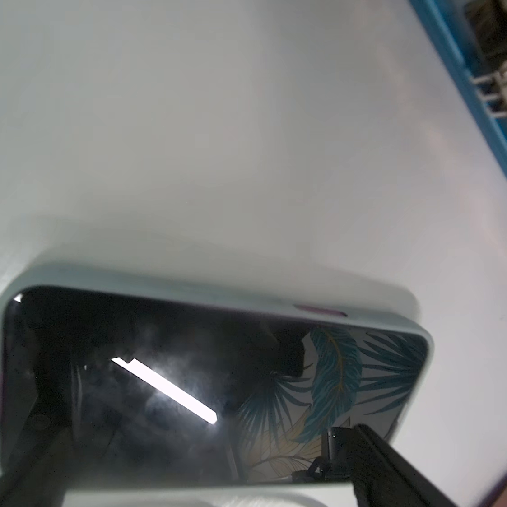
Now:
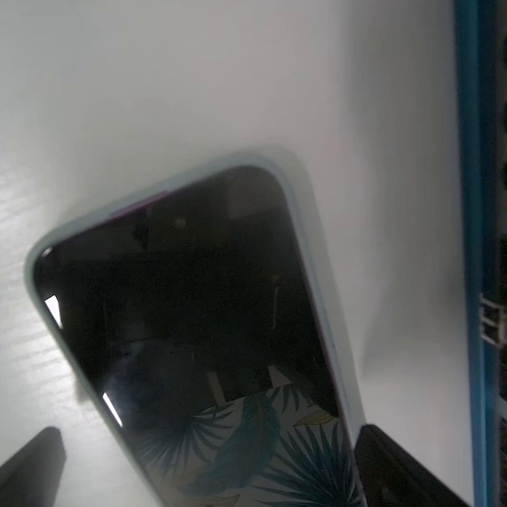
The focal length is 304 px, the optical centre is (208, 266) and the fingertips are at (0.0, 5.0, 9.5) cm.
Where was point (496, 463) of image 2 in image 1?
out of view
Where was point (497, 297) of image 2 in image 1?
[487, 68]
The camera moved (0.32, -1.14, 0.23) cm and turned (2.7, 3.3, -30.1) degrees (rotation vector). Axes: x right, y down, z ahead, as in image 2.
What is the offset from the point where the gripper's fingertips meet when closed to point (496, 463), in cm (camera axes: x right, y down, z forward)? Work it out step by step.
Same point in image 1: out of view, so can't triangulate
Estimated depth: about 12.0 cm
Right of the camera: about 11.4 cm
Down from the camera: about 7.3 cm
From the fingertips = (right, down, depth) - fingertips = (11.4, 7.3, 12.0) - (0.0, 5.0, 9.5) = (11.4, 2.3, 2.5) cm
Would closing now pinch that exact spot? no
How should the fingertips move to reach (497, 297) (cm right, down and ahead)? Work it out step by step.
Same point in image 1: (487, 68)
Lens distortion: small, but non-square pixels can throw off triangulation
Estimated depth: about 9.2 cm
Right of the camera = (x - centre x) * depth / focal length = (497 - 208) * 9.2 / 304 = 8.7 cm
Down from the camera = (y - centre y) * depth / focal length = (297 - 266) * 9.2 / 304 = 0.9 cm
From the fingertips = (right, down, depth) - fingertips = (8.7, 0.9, 9.2) - (0.0, 5.0, 9.5) = (8.7, -4.1, -0.3) cm
Would closing now pinch that exact spot? no
